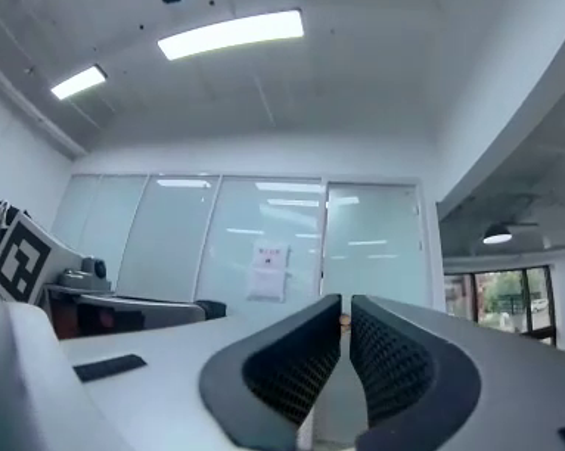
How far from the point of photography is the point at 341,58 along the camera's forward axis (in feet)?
6.459

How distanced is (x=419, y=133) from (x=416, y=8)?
129.5cm

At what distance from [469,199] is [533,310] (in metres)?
3.708

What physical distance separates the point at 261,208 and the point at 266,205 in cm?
5.1

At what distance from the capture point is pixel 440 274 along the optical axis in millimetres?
1532

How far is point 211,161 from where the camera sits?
2600mm

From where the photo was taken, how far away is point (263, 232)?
84.63 inches

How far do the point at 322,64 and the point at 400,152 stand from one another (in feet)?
4.458

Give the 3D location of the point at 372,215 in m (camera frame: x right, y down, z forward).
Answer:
(0.810, -0.076, 1.919)

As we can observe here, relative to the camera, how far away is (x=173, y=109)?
10.398 feet

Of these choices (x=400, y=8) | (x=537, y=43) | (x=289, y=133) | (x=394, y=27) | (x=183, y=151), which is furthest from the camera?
(x=183, y=151)

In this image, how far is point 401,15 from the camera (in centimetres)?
130.6

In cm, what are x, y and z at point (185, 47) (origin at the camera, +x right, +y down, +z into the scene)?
(-85.9, -132.1, 145.8)

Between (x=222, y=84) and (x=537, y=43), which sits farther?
(x=222, y=84)

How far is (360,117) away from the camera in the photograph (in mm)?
2221

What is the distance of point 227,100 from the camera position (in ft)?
9.391

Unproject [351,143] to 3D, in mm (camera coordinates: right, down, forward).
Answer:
(703, -866, 2165)

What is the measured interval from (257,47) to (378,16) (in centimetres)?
136.7

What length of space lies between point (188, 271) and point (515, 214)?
19.212 feet

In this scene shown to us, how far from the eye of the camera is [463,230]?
361.5cm

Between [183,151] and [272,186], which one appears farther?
[183,151]

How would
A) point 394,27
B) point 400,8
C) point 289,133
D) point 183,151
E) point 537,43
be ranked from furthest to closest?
point 183,151
point 289,133
point 394,27
point 400,8
point 537,43
